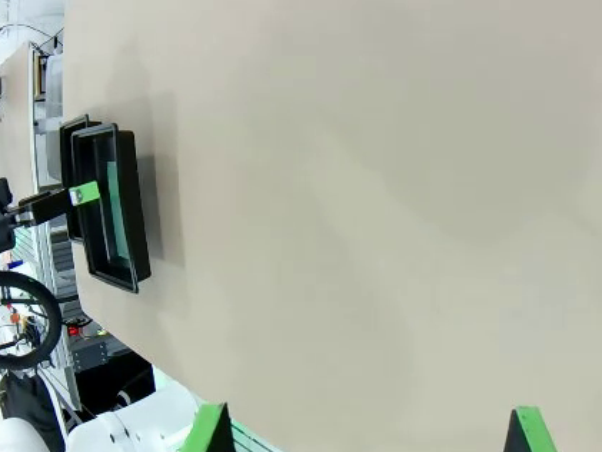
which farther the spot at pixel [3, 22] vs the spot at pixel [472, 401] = The spot at pixel [3, 22]
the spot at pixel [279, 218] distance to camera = 0.44 m
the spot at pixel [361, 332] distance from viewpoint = 0.38 m
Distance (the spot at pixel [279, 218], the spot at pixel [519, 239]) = 0.21 m
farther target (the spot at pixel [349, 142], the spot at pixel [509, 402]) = The spot at pixel [349, 142]
